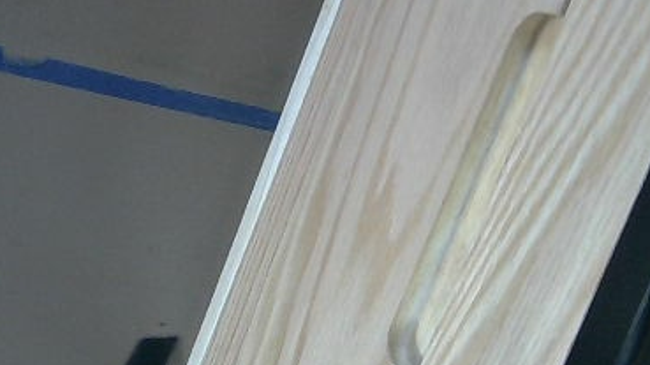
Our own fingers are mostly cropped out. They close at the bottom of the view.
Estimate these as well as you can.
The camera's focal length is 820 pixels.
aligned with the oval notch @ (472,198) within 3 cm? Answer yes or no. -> Yes
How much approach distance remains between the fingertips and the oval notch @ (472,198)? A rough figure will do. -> 10 cm
